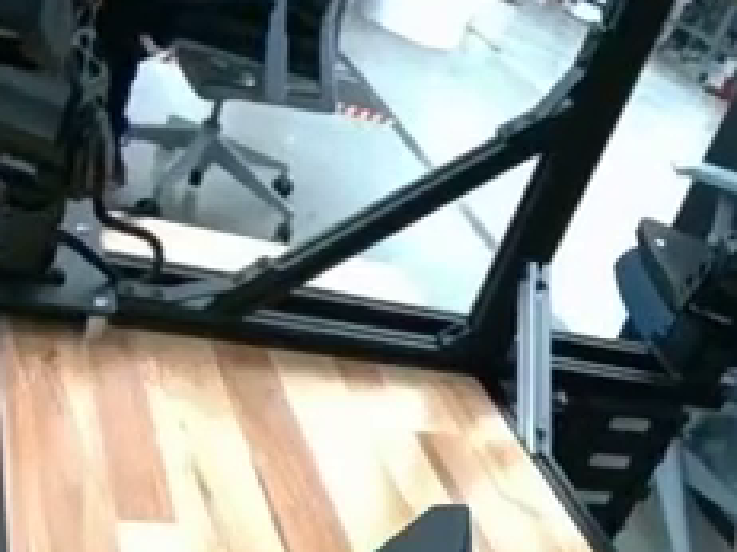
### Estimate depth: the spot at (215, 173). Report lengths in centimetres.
331 centimetres

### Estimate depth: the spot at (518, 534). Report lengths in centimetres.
68 centimetres

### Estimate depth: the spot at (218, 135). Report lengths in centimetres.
326 centimetres

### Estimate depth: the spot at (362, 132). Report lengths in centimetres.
400 centimetres

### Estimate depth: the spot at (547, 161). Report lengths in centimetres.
80 centimetres

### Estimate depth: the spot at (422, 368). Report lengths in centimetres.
84 centimetres

